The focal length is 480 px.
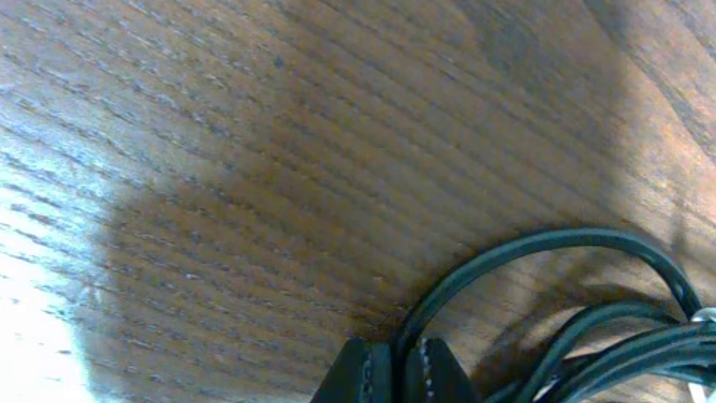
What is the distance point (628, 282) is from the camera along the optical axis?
4.41 inches

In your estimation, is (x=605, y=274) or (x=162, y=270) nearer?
(x=162, y=270)

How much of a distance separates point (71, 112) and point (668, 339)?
0.425 feet

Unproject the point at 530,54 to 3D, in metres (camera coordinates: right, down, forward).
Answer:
(0.035, -0.029, 0.093)

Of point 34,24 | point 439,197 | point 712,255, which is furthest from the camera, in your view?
point 712,255

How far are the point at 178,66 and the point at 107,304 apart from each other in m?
0.041

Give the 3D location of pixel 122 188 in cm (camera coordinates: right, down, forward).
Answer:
(-3.8, -0.2, 8.0)

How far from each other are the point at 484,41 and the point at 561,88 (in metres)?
0.020

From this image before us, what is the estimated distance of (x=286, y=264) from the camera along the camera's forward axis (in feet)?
0.294

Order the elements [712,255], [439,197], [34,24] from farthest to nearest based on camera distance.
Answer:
[712,255], [439,197], [34,24]

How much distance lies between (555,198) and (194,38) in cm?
7.8

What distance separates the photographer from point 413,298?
0.098 meters

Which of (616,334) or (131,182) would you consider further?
(616,334)

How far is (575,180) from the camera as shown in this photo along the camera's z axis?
0.335 ft

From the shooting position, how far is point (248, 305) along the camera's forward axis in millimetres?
89

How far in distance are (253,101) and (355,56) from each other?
20 millimetres

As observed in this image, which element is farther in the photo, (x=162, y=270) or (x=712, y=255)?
(x=712, y=255)

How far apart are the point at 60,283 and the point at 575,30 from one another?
10.6cm

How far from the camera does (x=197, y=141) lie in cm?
8.1

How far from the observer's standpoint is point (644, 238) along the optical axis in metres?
0.110

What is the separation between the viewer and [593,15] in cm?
9.5

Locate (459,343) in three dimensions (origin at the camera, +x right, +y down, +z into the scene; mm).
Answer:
(22, 31, 103)

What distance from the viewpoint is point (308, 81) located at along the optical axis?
0.084 meters
